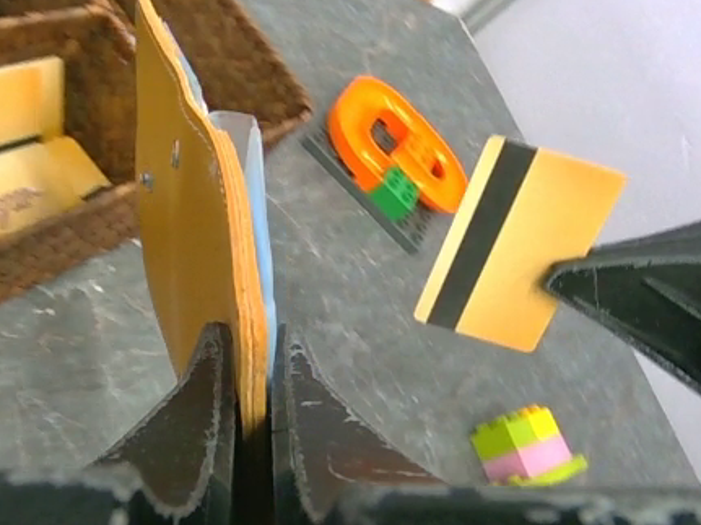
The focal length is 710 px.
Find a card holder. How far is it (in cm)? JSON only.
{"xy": [194, 228], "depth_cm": 14.4}
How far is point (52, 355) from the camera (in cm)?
33.0
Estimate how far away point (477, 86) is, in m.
0.832
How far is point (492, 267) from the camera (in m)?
0.282
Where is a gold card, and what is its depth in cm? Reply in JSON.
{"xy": [519, 244], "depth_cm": 27.6}
